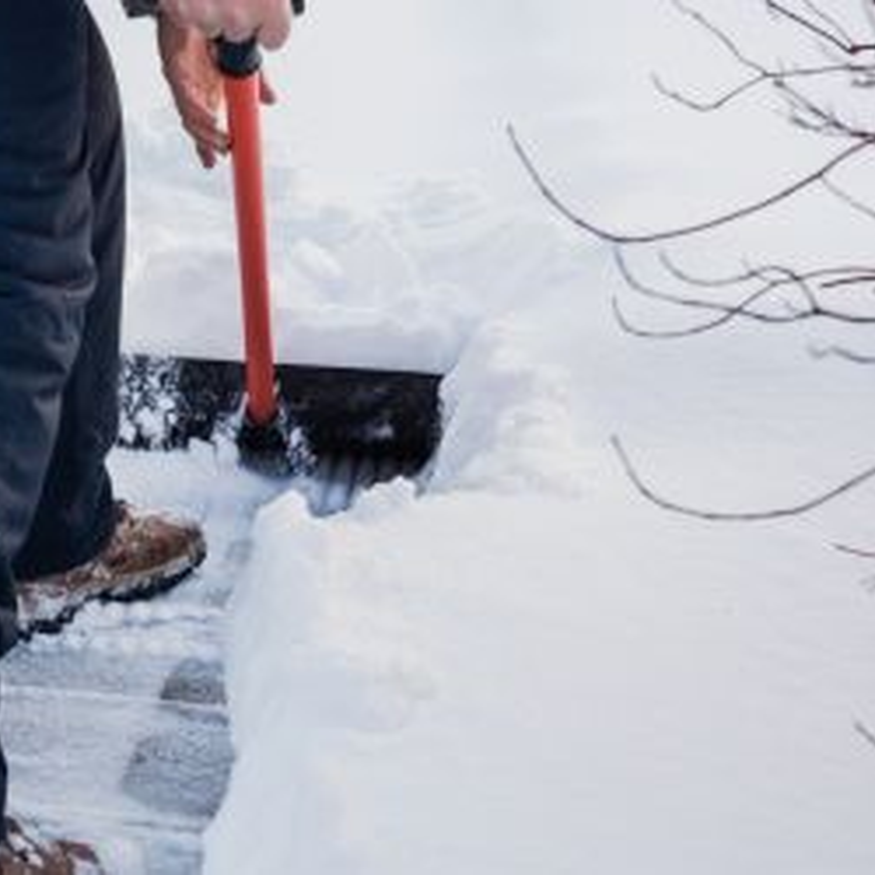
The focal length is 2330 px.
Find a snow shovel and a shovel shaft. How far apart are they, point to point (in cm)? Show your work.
Snow shovel: at (267, 390), depth ≈ 308.5 cm
Shovel shaft: at (253, 246), depth ≈ 297.1 cm
Gap across the image ≈ 18.2 cm
Depth gap = 308.5 − 297.1 = 11.4 cm
Total distance = √(gap across the image² + depth gap²) = √(18.2² + 11.4²) = 21.5 cm
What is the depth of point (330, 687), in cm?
220.2
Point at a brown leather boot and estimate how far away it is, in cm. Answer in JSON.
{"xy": [117, 572], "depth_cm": 275.6}
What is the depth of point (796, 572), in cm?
232.2
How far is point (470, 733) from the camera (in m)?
2.129
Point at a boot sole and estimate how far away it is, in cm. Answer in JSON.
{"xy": [124, 593], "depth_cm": 276.5}
